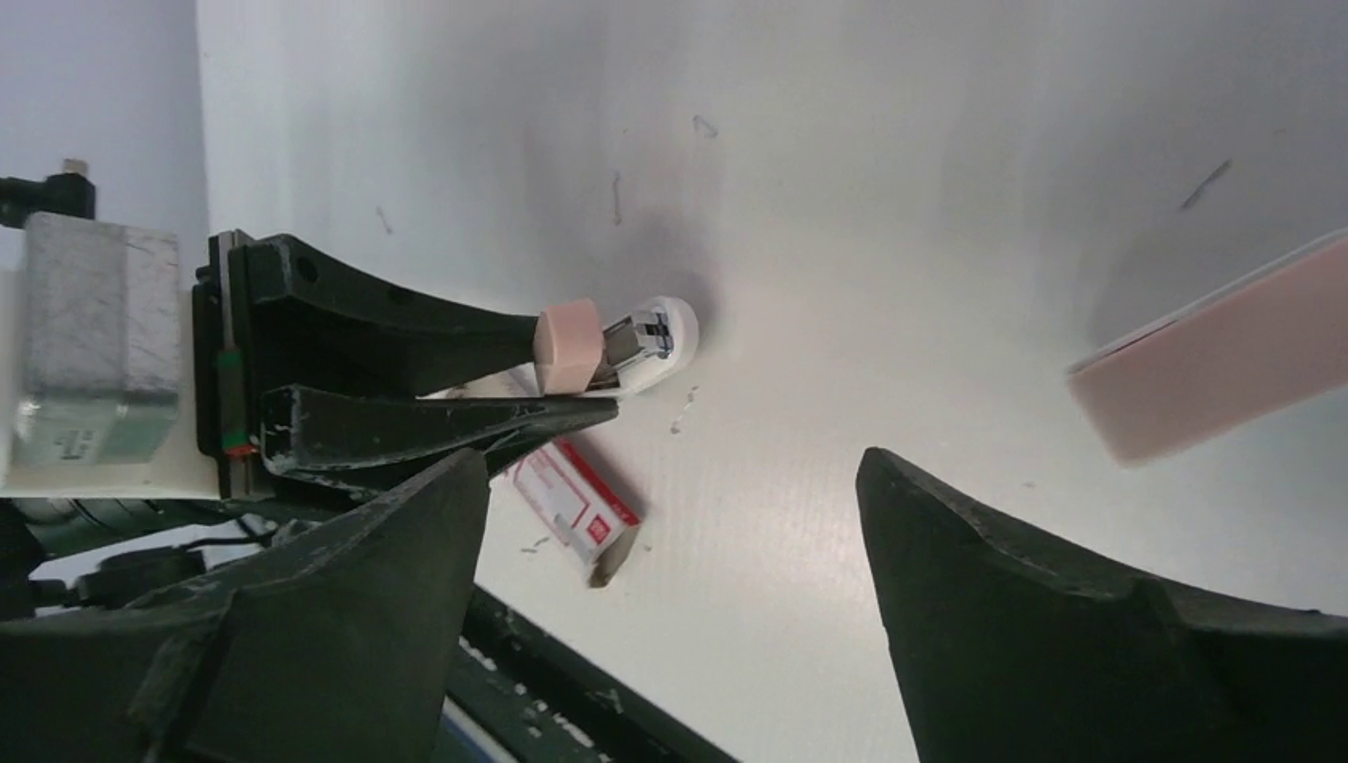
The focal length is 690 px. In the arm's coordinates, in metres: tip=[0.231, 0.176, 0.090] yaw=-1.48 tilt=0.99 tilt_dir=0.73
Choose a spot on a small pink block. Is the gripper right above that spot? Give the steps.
Small pink block: at (568, 337)
Spot straight below the gripper: (858, 405)
Error right in the picture ≈ -0.072 m
Error up in the picture ≈ 0.021 m
Picture right, in the arm's axes = (cos(yaw), sin(yaw)) = (cos(-1.48), sin(-1.48)) = (0.091, -0.996)
Picture up, in the arm's axes = (-sin(yaw), cos(yaw)) = (0.996, 0.091)
Move = error right × picture right + error up × picture up = -0.072 × (0.091, -0.996) + 0.021 × (0.996, 0.091) = (0.014, 0.074) m
Goal = tip + move = (0.231, 0.176) + (0.014, 0.074) = (0.245, 0.250) m
Length of the move = √(0.014² + 0.074²) = 0.075 m
Lined up (within 0.02 m)? 0.075 ≥ 0.02, so no
